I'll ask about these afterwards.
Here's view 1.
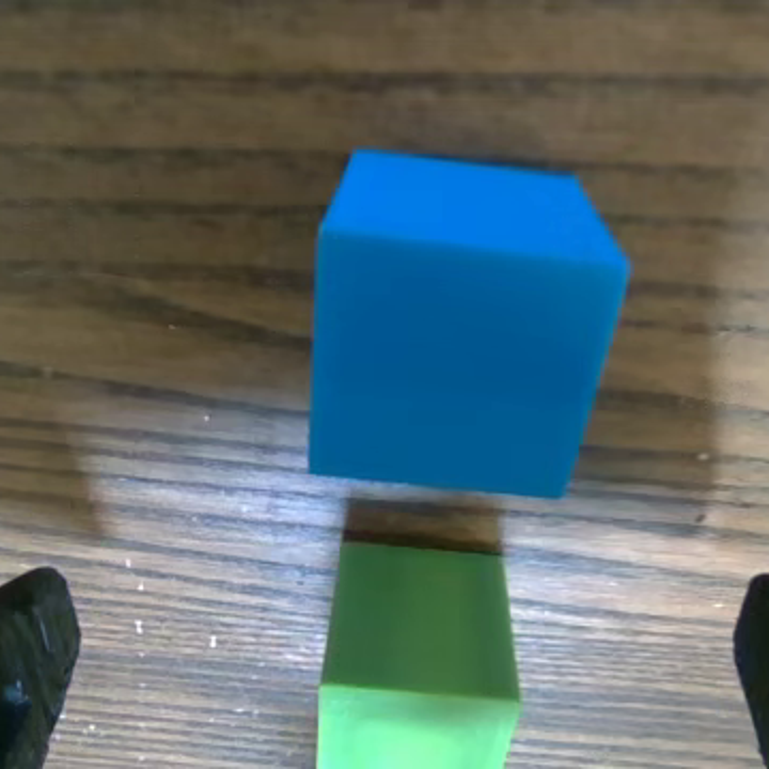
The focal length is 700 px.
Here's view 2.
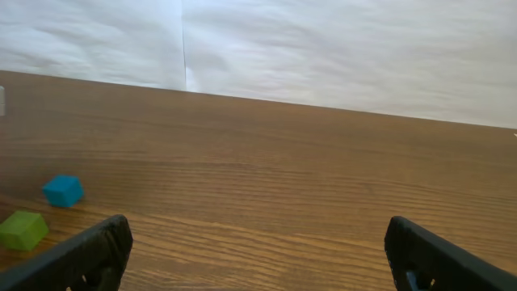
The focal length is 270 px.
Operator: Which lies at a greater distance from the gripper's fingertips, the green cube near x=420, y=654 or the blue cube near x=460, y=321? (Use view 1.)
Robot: the blue cube
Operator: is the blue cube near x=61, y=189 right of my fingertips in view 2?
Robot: no
